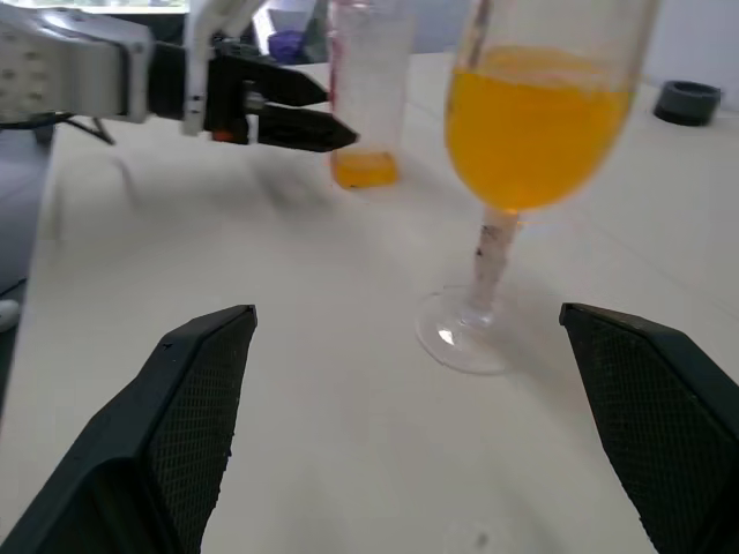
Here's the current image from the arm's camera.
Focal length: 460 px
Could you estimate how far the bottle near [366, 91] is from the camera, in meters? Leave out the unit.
0.333
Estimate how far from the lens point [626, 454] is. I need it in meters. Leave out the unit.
0.079
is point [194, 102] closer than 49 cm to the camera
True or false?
true
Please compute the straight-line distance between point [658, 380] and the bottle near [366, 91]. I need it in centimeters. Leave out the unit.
30.6
